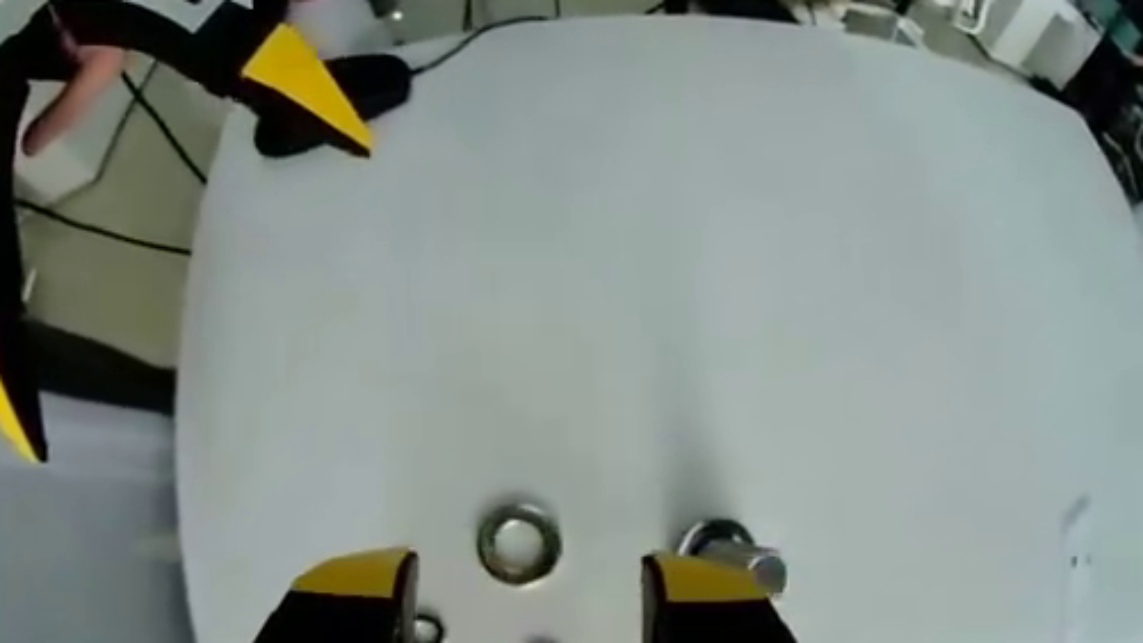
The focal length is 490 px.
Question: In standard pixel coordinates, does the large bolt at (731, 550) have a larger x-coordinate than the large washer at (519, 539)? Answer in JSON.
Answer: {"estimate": "yes"}

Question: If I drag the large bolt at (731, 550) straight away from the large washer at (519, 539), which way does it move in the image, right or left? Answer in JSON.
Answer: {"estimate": "right"}

